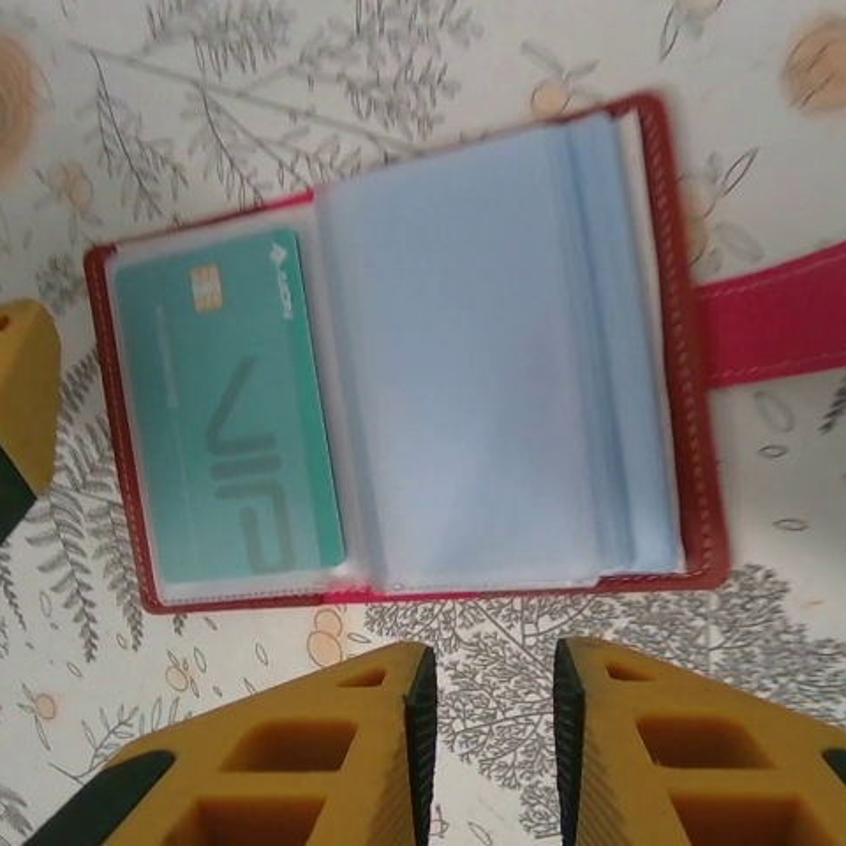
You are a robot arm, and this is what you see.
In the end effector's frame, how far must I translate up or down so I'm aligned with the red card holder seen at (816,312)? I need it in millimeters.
You'd move 34 millimeters up.
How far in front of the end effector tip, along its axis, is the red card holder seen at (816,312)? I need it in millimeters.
54 millimeters ahead.
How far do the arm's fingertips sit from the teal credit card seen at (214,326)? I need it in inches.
Roughly 5.0 inches.
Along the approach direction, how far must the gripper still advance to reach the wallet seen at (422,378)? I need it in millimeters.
79 millimeters ahead.
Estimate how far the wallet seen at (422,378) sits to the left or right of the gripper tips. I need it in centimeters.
I'd say 1.7 centimeters left.
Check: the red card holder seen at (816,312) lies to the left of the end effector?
No.
